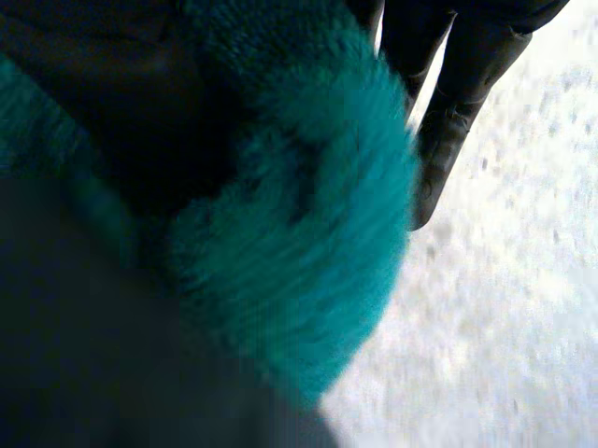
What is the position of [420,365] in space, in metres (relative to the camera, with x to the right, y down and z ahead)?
(0.159, 0.185, 0.470)

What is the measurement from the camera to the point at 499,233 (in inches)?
19.29

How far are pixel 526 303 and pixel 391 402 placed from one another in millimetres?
222

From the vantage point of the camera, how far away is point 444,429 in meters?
0.465

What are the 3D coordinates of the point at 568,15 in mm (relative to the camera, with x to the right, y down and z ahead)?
(389, -294, 521)

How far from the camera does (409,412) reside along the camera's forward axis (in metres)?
0.464

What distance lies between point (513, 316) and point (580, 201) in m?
0.187

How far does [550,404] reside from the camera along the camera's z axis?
0.475m

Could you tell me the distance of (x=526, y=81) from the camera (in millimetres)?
510

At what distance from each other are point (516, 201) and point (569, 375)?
23.9cm

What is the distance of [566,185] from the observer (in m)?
0.501

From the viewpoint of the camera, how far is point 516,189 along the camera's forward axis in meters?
0.496

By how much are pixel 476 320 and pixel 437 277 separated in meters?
0.076

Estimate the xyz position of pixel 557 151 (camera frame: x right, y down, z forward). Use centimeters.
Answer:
(36.2, -9.6, 50.4)

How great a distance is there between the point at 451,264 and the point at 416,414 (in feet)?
0.647

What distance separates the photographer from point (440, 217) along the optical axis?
487mm

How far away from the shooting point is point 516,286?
485 mm

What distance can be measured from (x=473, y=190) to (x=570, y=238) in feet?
0.489
